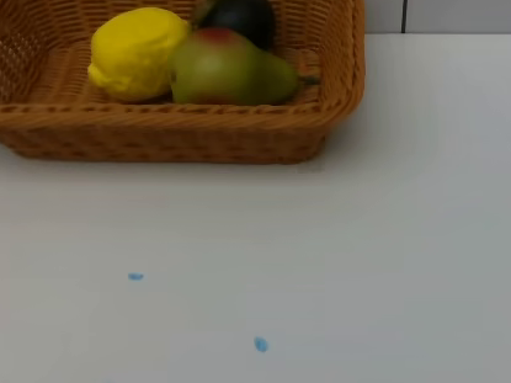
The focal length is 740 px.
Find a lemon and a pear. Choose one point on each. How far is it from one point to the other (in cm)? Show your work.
Lemon: at (134, 42), depth ≈ 53.3 cm
Pear: at (217, 65), depth ≈ 50.8 cm
Difference across the image ≈ 6.6 cm
Depth difference = 53.3 − 50.8 = 2.5 cm
Distance = √(difference across the image² + depth difference²) = √(6.6² + 2.5²) = 7.1 cm
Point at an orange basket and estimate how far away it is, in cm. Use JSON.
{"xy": [14, 81], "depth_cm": 58.7}
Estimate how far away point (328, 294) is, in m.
0.466
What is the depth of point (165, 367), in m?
0.432
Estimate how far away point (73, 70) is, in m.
0.626
